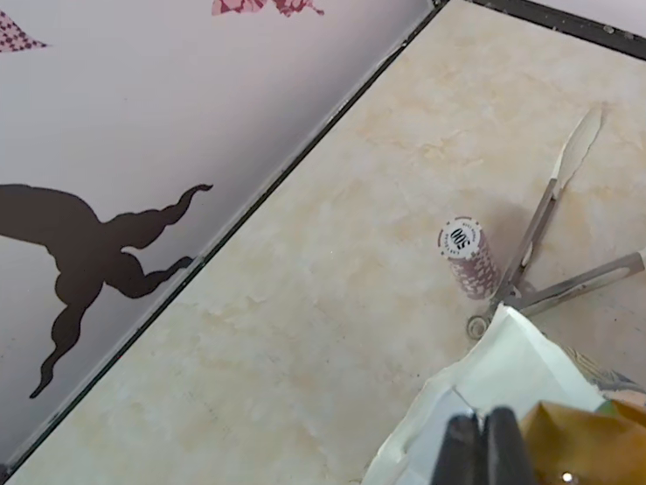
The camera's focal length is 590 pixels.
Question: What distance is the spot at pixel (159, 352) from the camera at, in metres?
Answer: Somewhere near 0.677 metres.

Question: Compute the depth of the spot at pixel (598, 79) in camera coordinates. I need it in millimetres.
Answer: That's 581 millimetres.

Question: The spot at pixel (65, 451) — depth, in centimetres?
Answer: Looks like 66.9 centimetres.

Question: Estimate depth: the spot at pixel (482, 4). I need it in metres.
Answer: About 0.737 metres from the camera.

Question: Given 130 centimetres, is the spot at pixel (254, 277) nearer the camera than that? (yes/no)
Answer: Yes

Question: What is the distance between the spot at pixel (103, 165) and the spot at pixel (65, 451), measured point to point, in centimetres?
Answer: My estimate is 24.6 centimetres.

